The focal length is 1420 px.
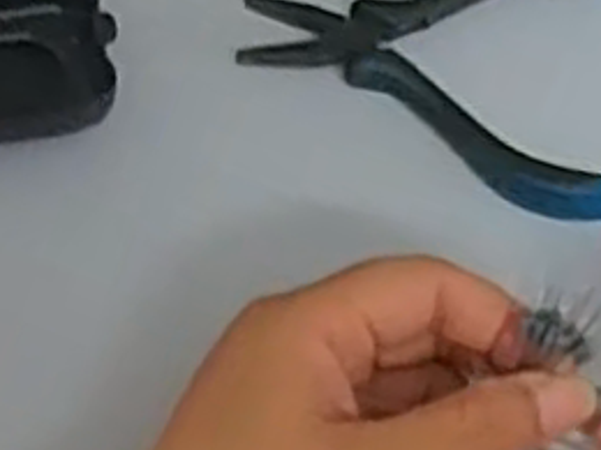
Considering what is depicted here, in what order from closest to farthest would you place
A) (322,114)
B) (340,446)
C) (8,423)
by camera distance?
(340,446), (8,423), (322,114)

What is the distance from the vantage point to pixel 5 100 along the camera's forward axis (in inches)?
15.38

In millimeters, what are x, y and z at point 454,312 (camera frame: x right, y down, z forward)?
(35, 20, 323)

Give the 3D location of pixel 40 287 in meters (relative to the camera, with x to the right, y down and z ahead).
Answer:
(-0.070, 0.017, 0.377)

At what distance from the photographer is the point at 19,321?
375 mm

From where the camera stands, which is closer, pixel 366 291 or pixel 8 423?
pixel 366 291

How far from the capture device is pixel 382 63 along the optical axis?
403mm

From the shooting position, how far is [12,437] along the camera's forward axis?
367mm

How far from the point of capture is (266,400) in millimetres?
306

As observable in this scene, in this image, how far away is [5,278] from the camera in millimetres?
377

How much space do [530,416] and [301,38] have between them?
0.152 metres

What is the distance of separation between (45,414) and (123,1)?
0.122 metres

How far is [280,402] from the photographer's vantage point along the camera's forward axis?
30.6cm

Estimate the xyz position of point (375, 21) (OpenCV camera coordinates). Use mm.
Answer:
(22, -60, 420)

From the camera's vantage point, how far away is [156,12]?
1.347ft

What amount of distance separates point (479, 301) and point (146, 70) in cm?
13.0

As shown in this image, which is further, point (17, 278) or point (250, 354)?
point (17, 278)

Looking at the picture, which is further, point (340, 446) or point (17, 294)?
point (17, 294)

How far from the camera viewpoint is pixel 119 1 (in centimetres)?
40.9

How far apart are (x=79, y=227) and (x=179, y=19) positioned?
0.071 metres

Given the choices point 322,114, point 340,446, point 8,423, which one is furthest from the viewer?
point 322,114

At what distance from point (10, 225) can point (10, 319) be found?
0.026 meters

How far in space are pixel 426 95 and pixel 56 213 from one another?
109 millimetres
